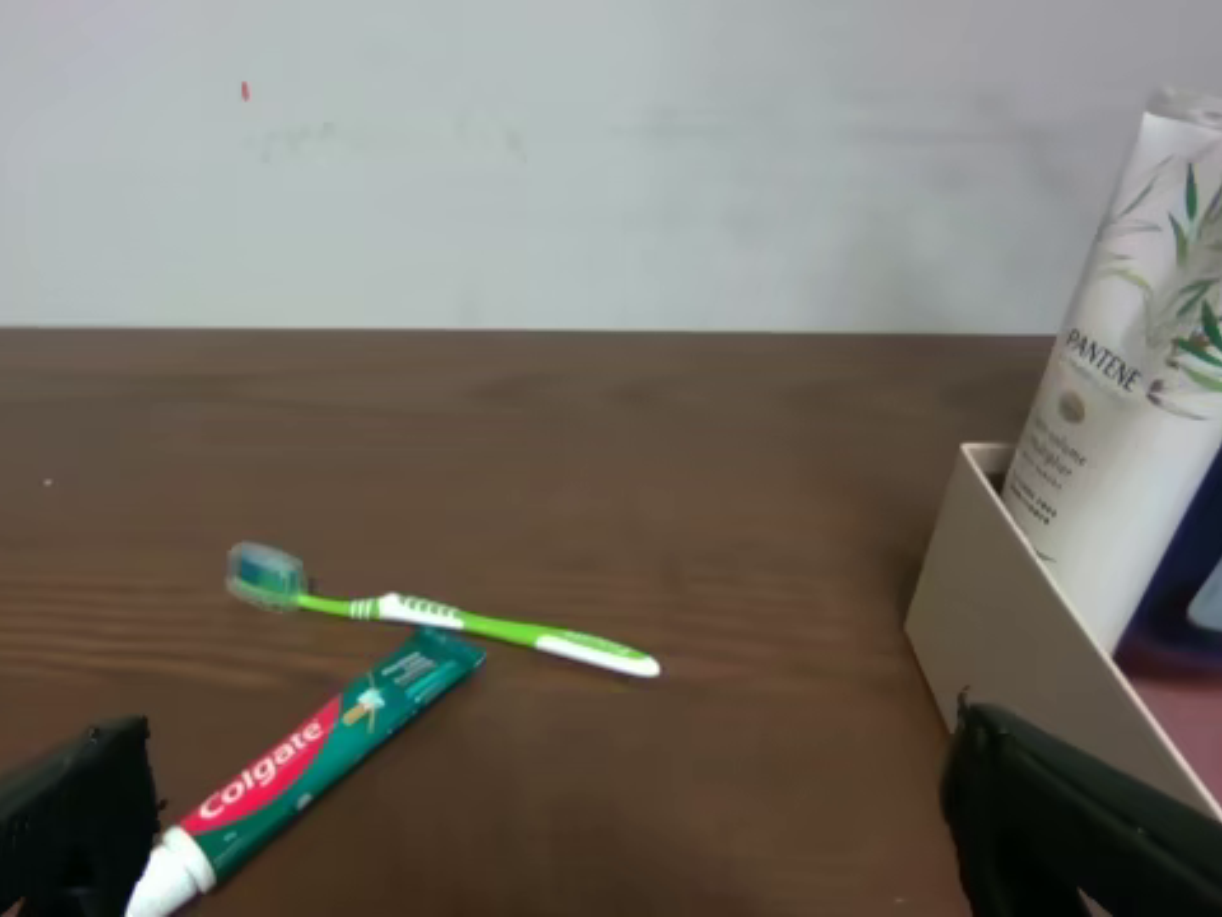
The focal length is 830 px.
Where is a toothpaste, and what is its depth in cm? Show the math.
Pixel: (230, 826)
Edges: (274, 747), (315, 796)
Size in pixels = √((315 - 274)² + (796 - 747)²) = 64 px
Real size ≈ 2.1 cm
Distance from the camera = focal length · real size / size in pixels = 830 · 2.1 / 64 = 27.2 cm
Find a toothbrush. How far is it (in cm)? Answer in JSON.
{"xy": [263, 571], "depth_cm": 35.7}
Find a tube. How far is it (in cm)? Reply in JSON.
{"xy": [1220, 220], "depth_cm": 20.8}
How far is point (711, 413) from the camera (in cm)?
51.1
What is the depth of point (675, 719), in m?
0.31
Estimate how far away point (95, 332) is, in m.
0.62
